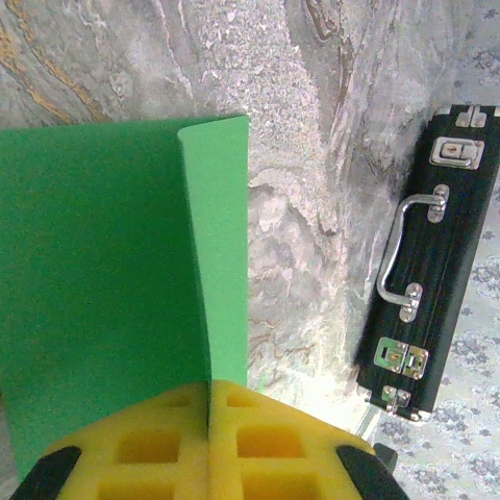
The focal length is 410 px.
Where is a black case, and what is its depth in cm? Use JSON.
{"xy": [404, 348], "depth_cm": 36.7}
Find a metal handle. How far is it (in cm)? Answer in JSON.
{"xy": [408, 301], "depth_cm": 36.5}
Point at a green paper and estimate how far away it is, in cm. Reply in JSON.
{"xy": [107, 226], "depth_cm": 8.3}
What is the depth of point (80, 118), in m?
0.088
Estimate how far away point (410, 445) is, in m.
0.657
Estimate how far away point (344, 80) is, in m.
0.204
